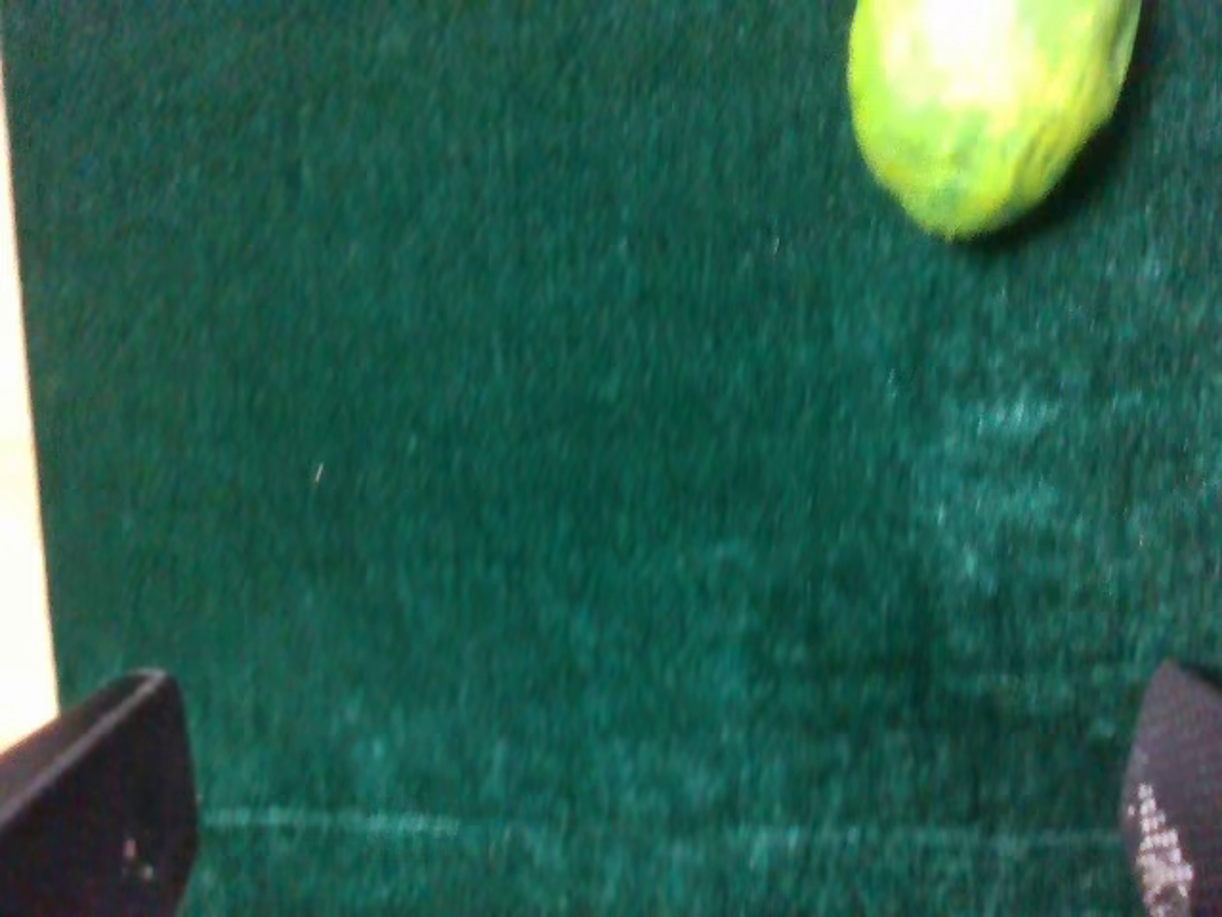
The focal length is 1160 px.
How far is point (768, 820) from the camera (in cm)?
33.8
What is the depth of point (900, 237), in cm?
31.4
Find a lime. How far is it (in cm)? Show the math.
Position in the image: (978, 96)
Edge pixels: (852, 119), (1108, 119)
Size in the image = 1108 − 852 = 256 px
Real size ≈ 5.6 cm
Distance = focal length × real size / size in the image = 1160 × 5.6 / 256 = 25.4 cm
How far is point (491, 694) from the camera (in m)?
0.350
